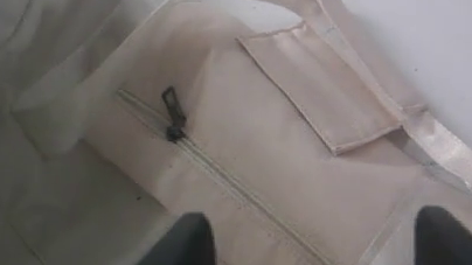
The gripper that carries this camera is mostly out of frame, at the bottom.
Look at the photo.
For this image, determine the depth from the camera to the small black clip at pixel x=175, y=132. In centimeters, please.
About 34.5 centimeters from the camera.

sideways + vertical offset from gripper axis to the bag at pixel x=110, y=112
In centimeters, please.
Shift 11.6 centimeters left and 5.5 centimeters down.

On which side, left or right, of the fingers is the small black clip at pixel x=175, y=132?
Easy: left.

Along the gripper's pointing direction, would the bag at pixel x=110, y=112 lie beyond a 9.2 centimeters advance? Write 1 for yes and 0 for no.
1

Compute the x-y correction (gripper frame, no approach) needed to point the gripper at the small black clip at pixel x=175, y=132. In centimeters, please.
Move 7.5 centimeters left and 6.5 centimeters down.

